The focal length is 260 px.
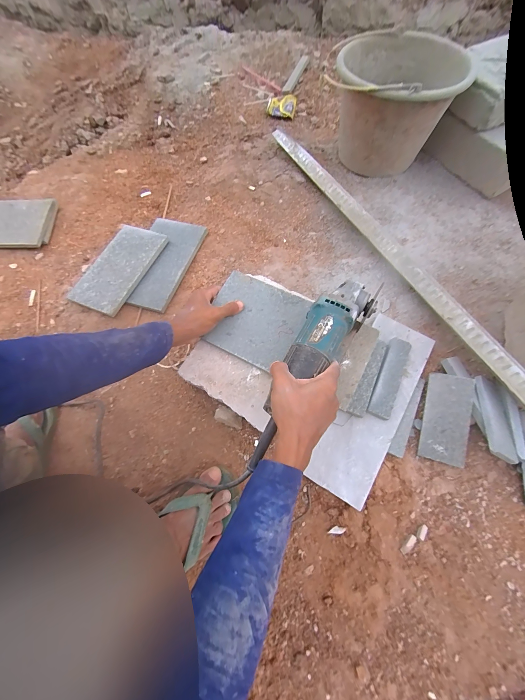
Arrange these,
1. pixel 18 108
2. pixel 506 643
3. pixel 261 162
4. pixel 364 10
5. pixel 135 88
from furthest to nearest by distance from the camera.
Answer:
1. pixel 364 10
2. pixel 18 108
3. pixel 135 88
4. pixel 261 162
5. pixel 506 643

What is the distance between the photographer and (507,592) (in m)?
0.400

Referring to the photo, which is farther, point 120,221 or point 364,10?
point 364,10

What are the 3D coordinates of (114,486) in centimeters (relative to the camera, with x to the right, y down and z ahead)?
(-26.5, 24.4, 47.1)

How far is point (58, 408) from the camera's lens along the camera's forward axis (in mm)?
531

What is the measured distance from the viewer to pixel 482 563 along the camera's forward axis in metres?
0.413

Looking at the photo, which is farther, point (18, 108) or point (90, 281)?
point (18, 108)

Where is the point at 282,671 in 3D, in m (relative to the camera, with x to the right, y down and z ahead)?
(0.029, 0.460, 0.378)

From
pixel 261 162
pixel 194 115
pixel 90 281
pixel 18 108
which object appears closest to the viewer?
pixel 90 281

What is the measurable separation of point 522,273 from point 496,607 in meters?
0.618

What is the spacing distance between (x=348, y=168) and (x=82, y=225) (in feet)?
2.467

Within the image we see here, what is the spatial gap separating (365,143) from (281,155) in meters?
0.260

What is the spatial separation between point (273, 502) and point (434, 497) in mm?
353

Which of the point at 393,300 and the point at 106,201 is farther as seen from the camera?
the point at 106,201

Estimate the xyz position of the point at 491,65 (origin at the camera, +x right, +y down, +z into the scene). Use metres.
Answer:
(0.508, -0.630, 0.584)

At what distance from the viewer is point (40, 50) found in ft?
4.593

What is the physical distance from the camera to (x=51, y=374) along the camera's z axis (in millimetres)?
295

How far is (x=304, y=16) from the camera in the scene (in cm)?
148.6

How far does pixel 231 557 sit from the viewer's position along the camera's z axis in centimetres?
24.2

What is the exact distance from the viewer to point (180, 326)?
42.5 cm

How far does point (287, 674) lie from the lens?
0.376 m

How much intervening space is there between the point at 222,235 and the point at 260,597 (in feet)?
2.271

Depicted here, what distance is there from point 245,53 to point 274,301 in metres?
1.253
